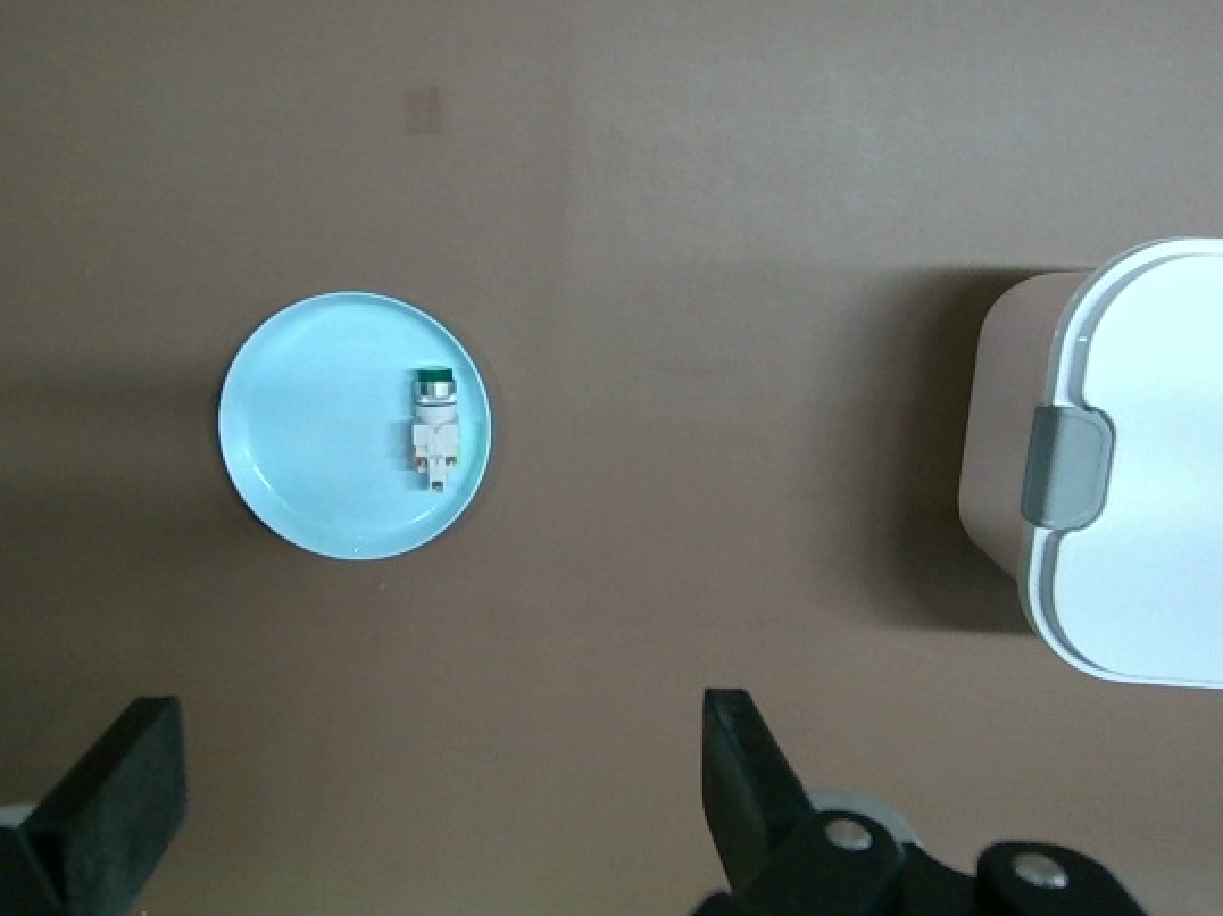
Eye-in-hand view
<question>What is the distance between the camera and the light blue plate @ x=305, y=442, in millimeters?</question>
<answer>Around 612 mm.</answer>
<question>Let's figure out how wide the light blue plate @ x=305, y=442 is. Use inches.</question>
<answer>7.3 in wide.</answer>
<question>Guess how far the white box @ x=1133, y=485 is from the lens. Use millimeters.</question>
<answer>That's 453 mm.</answer>
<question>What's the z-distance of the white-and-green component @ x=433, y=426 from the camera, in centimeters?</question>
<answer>Looks like 58.0 cm.</answer>
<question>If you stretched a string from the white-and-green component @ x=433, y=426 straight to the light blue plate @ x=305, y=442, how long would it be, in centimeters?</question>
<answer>Around 9.7 cm.</answer>
